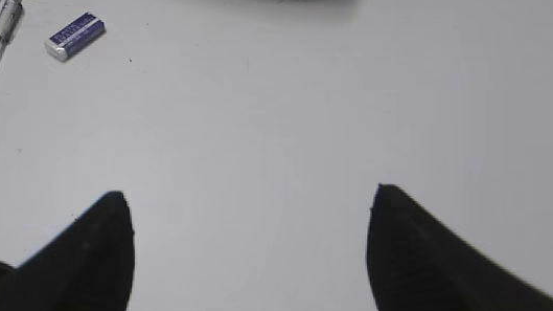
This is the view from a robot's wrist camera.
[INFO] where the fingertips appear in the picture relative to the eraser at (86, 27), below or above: Below
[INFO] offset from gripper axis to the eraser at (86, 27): Left by 135 millimetres / down by 35 millimetres
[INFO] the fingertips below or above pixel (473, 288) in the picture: Above
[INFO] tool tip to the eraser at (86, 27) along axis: 332 millimetres
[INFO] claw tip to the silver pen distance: 380 millimetres
